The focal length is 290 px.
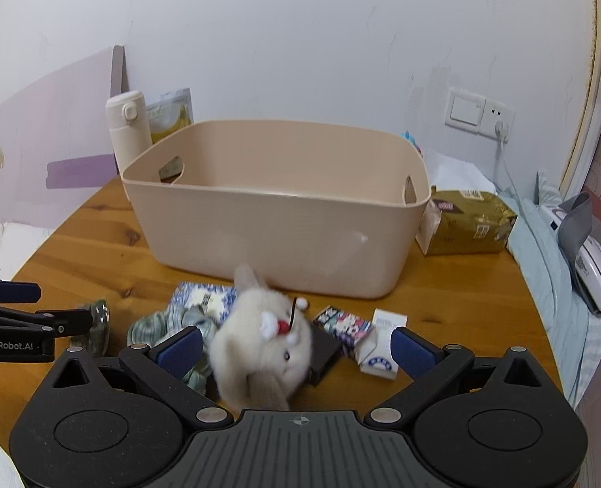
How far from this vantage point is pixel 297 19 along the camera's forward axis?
1.590 feet

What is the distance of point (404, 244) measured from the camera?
0.234 m

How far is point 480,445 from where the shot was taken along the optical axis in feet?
0.130

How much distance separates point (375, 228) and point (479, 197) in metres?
0.216

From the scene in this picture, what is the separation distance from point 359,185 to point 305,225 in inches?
8.07

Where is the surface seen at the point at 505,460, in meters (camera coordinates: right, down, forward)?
(0.039, 0.040, 0.034)

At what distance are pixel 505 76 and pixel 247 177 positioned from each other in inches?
23.64

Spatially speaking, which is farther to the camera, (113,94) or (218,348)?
(113,94)

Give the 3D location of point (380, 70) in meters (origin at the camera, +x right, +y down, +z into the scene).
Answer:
(0.166, -0.366, 0.526)

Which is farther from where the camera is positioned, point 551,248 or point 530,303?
point 551,248

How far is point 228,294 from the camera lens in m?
0.262

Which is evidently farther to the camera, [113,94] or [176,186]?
[113,94]

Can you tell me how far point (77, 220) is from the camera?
403mm

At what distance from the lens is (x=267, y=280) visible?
11.08 inches

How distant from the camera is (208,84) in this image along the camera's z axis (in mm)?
597

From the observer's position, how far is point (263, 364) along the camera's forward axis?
0.564ft

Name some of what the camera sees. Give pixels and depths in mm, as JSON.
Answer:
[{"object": "plush toy", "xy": [264, 351], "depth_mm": 174}]

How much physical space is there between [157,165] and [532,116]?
77.0 centimetres
